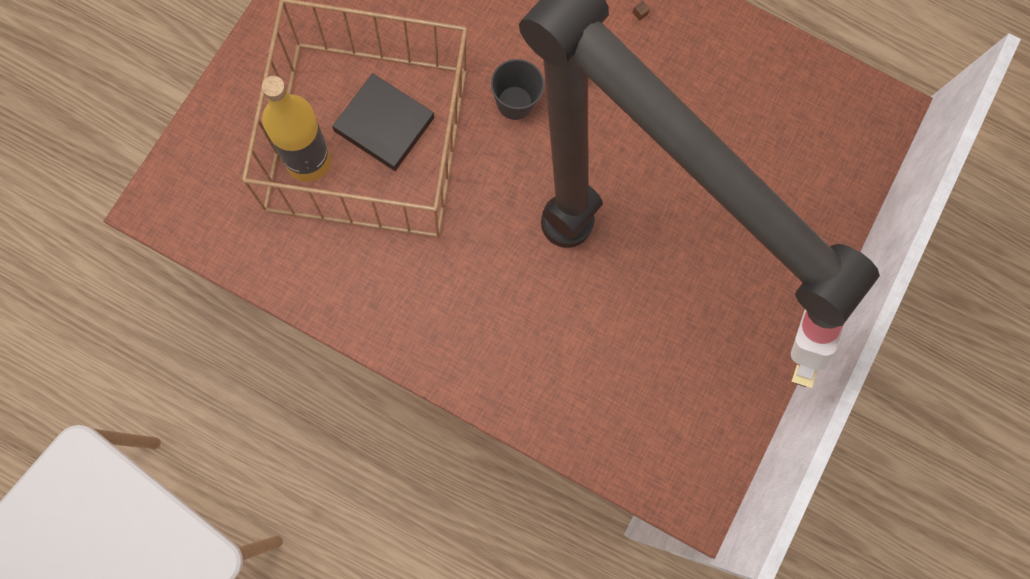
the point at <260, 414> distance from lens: 2.27 meters.
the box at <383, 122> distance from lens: 1.56 meters.
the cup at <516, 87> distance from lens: 1.61 meters.
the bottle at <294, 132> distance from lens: 1.36 meters.
